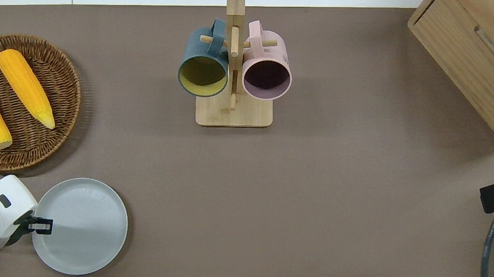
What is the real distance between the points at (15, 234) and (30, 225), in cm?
4.6
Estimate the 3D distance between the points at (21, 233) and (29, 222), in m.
0.025
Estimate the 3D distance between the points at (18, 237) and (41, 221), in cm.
5.9
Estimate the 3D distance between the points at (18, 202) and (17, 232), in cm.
8.1
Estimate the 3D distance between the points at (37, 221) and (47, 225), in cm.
5.1
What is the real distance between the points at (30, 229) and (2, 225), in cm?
10.9
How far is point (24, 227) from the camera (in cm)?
70.9
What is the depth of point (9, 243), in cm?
69.1
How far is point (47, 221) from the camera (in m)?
0.751
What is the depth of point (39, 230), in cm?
75.5
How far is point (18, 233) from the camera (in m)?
0.695
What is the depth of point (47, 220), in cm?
75.2
